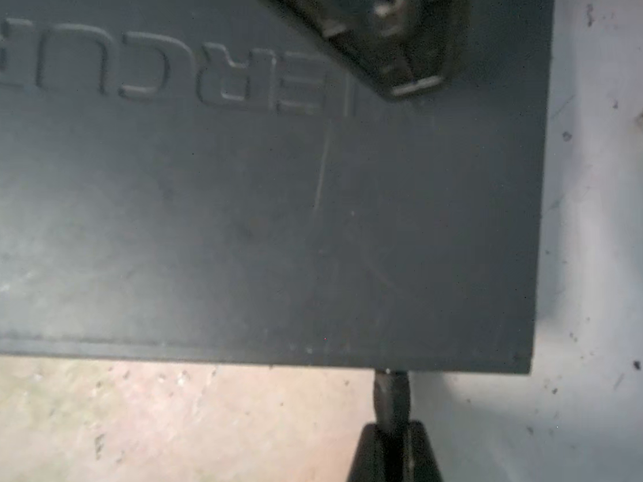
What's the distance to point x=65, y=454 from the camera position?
0.112 m.
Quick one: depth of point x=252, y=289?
0.087 m.
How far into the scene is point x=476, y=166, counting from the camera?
0.084 m.
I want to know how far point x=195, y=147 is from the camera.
0.089 m.
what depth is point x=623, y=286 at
0.099 m.
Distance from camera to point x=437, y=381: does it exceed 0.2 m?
No.
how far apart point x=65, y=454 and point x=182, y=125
0.083 m.
